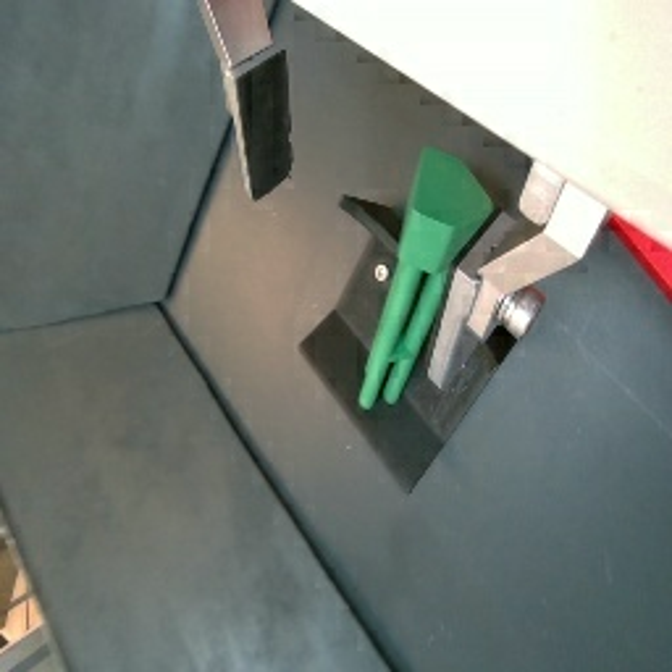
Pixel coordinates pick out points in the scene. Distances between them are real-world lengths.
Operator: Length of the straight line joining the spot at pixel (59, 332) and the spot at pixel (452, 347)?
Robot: 47.7 centimetres.
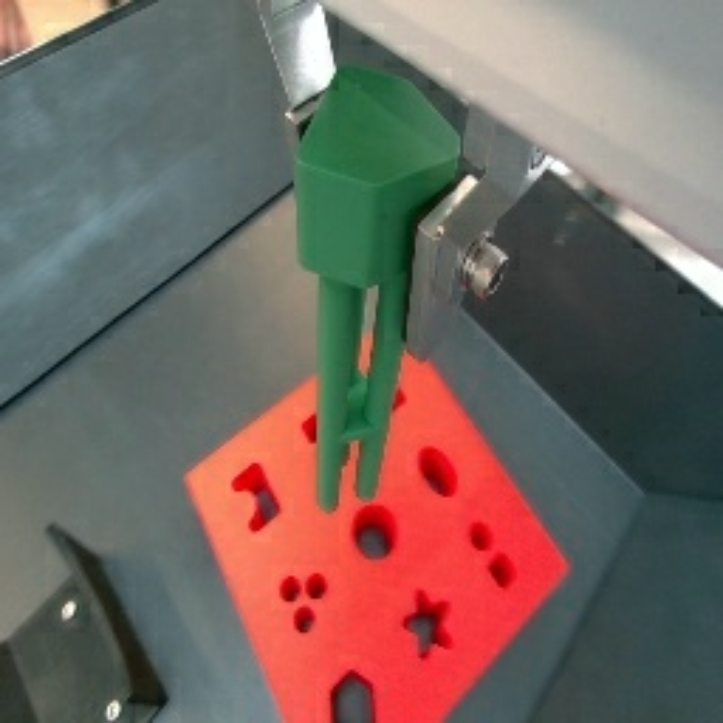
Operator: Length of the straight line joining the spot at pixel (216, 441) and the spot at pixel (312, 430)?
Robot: 10.5 centimetres.
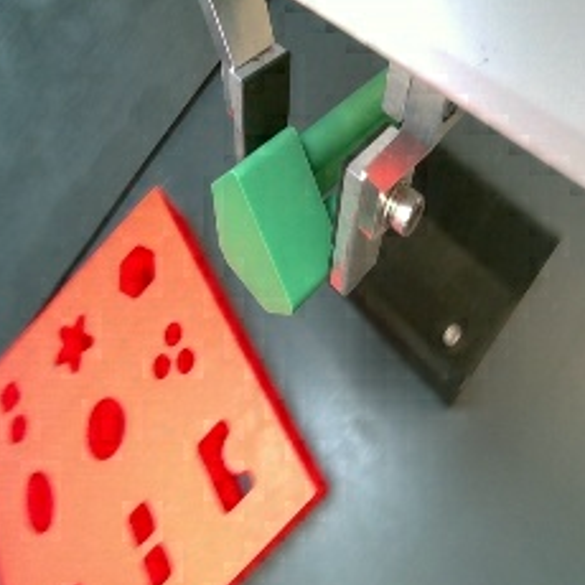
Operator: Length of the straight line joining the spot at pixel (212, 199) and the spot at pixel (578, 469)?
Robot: 32.4 centimetres.
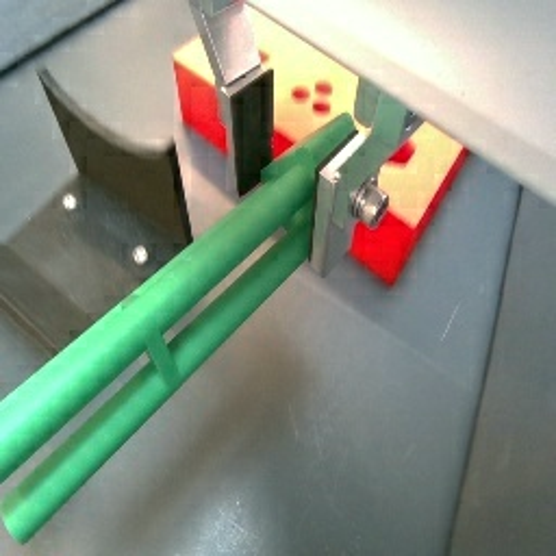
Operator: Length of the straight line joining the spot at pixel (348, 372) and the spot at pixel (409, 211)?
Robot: 8.6 centimetres.
